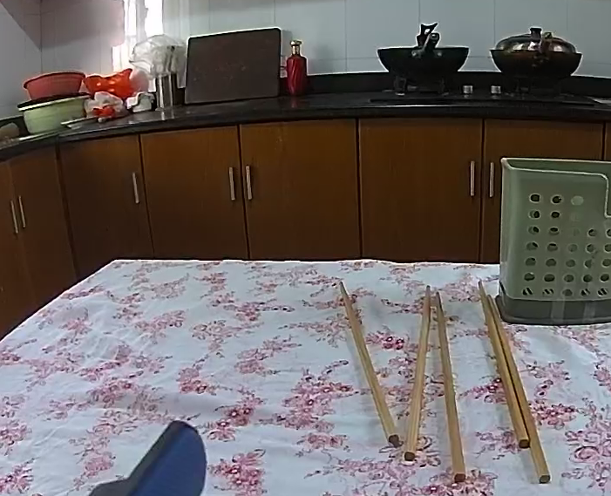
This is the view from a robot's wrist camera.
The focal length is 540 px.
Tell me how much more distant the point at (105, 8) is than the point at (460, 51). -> 0.63 m
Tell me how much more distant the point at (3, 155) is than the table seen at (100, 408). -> 1.21 m
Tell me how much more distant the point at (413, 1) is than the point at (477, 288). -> 1.41 m
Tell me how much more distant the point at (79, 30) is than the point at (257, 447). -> 2.02 m
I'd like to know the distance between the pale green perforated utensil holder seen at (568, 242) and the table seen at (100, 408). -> 0.41 m
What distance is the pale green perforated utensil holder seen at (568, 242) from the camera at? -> 0.42 m
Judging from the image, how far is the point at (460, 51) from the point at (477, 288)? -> 1.36 m
